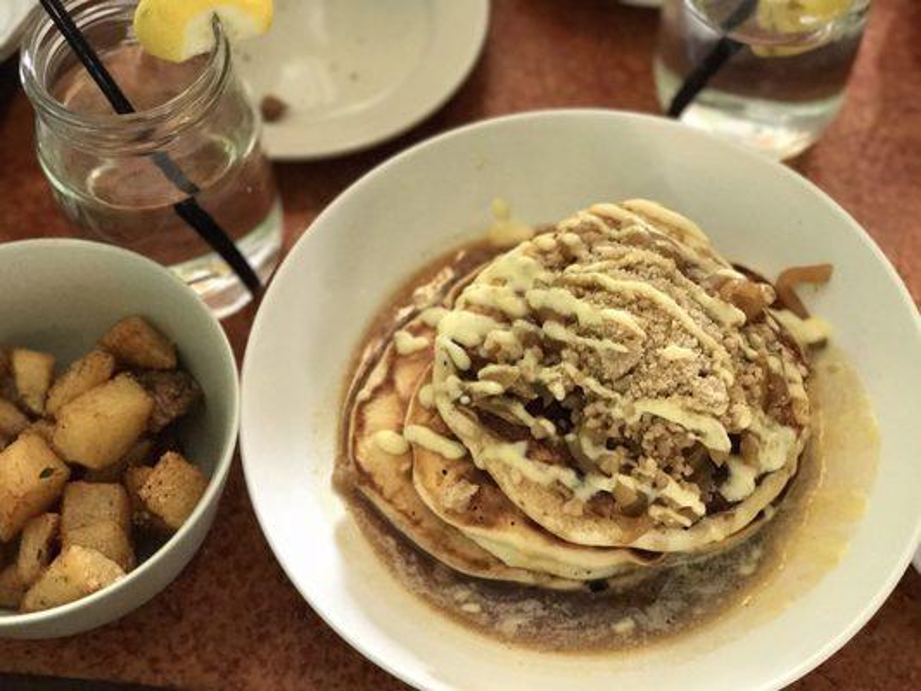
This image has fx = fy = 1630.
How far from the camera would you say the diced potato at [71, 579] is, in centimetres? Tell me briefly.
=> The depth of the diced potato at [71, 579] is 59.6 centimetres.
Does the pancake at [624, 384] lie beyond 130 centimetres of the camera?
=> no
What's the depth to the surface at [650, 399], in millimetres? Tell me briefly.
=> The surface at [650, 399] sits 614 millimetres from the camera.
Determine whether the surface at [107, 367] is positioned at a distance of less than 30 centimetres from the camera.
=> no
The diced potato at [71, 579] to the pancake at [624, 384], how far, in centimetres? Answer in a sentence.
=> The direct distance between the diced potato at [71, 579] and the pancake at [624, 384] works out to 21.8 centimetres.
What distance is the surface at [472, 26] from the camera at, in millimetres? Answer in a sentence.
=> The range from the camera to the surface at [472, 26] is 805 millimetres.
